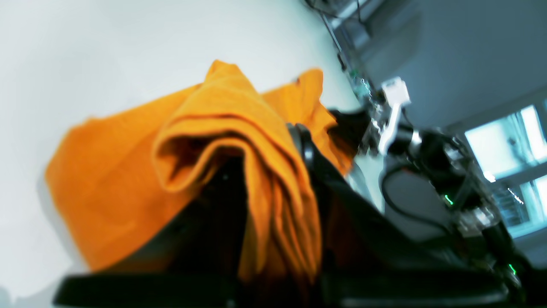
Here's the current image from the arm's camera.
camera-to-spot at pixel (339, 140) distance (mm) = 421
